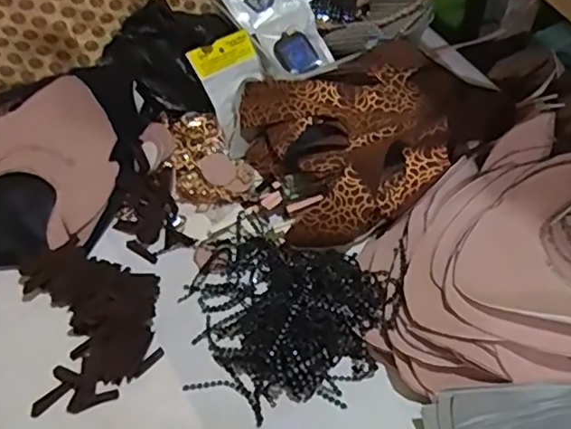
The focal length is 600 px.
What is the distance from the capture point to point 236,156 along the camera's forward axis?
0.61 m

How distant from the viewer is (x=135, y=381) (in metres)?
0.51

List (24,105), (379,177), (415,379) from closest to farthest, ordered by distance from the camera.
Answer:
(415,379)
(379,177)
(24,105)

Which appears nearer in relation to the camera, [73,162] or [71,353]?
[71,353]

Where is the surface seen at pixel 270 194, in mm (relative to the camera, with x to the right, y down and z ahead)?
(-15, -20, 599)

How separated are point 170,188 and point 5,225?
0.504ft

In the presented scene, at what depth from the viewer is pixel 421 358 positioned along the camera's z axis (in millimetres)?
483

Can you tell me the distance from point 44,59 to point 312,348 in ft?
1.75

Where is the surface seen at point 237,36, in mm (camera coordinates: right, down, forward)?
(-51, -187, 637)

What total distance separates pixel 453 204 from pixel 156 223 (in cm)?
28.4

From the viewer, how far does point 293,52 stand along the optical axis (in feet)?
2.19

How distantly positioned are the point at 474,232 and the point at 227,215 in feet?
0.77

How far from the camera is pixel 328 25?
26.83 inches

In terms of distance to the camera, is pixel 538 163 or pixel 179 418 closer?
pixel 179 418

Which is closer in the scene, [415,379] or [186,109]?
[415,379]

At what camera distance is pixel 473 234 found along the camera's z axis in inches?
20.46

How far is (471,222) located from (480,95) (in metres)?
0.17

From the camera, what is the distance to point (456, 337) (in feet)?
1.54

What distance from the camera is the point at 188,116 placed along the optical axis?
0.63 meters

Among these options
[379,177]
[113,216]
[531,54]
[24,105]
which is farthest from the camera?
[531,54]

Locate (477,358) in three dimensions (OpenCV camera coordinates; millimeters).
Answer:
(150, 113, 465)

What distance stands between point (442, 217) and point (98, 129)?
0.36 metres

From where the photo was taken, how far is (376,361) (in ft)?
1.66
